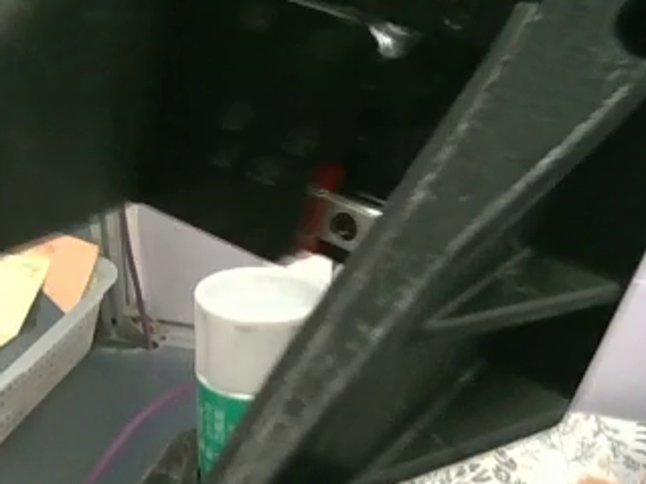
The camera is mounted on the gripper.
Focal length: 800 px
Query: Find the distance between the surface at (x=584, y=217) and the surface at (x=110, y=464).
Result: 70 centimetres.
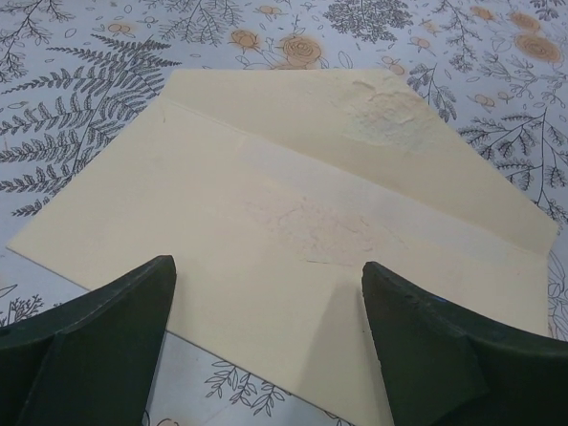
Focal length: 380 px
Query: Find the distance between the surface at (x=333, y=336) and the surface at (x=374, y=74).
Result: 18 centimetres.
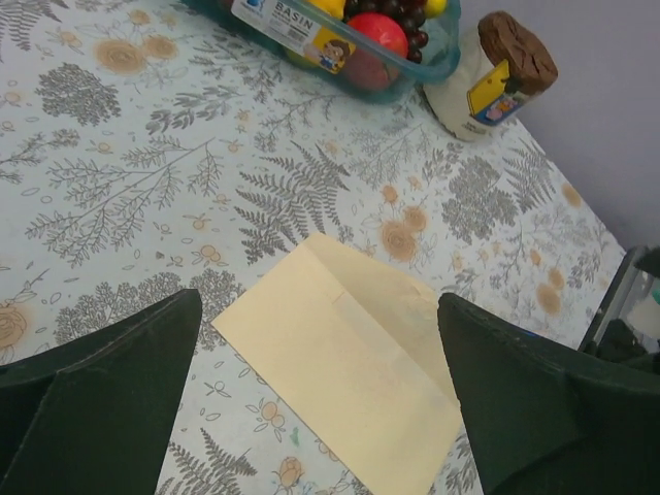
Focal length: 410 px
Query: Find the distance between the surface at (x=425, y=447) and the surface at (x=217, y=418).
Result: 18 centimetres.
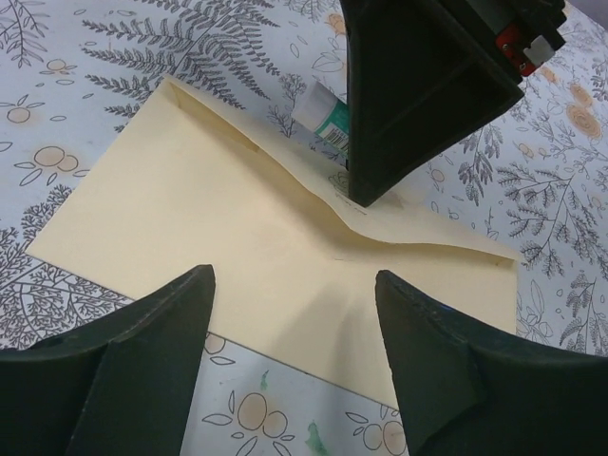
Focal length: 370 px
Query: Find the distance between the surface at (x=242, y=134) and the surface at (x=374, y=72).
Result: 7 centimetres.
